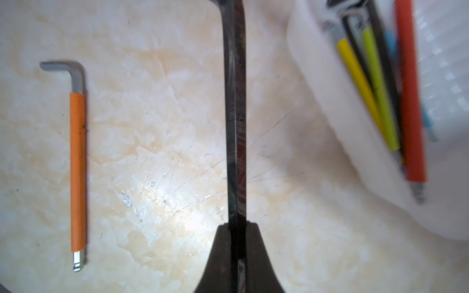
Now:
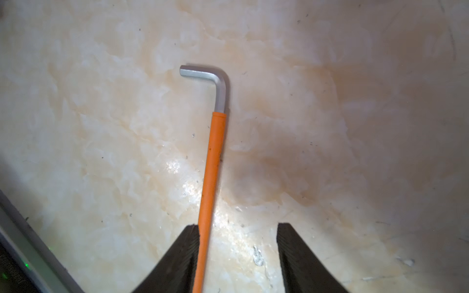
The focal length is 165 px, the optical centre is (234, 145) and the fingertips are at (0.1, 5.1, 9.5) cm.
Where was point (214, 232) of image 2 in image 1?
[90, 189]
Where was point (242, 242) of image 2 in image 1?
[113, 191]
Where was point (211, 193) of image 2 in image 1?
[80, 158]
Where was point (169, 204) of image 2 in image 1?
[50, 174]
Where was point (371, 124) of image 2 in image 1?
[189, 87]
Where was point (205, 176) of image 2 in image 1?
[70, 143]
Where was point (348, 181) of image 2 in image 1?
[181, 129]
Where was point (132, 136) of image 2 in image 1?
[10, 124]
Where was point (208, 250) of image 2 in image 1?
[88, 204]
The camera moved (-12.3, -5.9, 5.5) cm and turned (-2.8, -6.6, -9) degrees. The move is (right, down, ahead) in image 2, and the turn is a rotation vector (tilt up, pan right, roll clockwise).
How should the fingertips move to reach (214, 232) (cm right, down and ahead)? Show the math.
In image 1: (90, 189)
Lens distortion: small
Corrected for the turn = (90, 189) rotated by (2.8, 6.6, 9) degrees = (118, 158)
Disparity in x = 118 - 214 = -96 px
Pixels from centre = 118 - 234 = -116 px
Depth = (focal length * move right - pixels from centre * move ahead) / disparity = (165 * (-12.3) - (-116) * 5.5) / (-96) = (-2029.5 - (-638)) / (-96) = -1391.5 / (-96) = 14.5 cm
Right of the camera ≈ -1.7 cm
Down from the camera ≈ 7.2 cm
From the fingertips = (right, down, depth) - fingertips = (-1.7, 7.2, 14.5) - (0.1, 5.1, 9.5) = (-1.8, 2.1, 5.0) cm
Between the fingers? no
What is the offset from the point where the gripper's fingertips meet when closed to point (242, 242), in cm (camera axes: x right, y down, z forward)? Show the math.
In image 1: (113, 191)
Lens distortion: small
Corrected for the turn = (113, 191) rotated by (2.8, 6.6, 9) degrees = (136, 163)
Disparity in x = 136 - 242 = -106 px
Pixels from centre = 136 - 234 = -98 px
Depth = (focal length * move right - pixels from centre * move ahead) / disparity = (165 * (-12.3) - (-98) * 5.5) / (-106) = (-2029.5 - (-539)) / (-106) = -1490.5 / (-106) = 14.1 cm
Right of the camera ≈ 0.7 cm
Down from the camera ≈ 7.8 cm
From the fingertips = (right, down, depth) - fingertips = (0.7, 7.8, 14.1) - (0.1, 5.1, 9.5) = (0.6, 2.7, 4.6) cm
Between the fingers? no
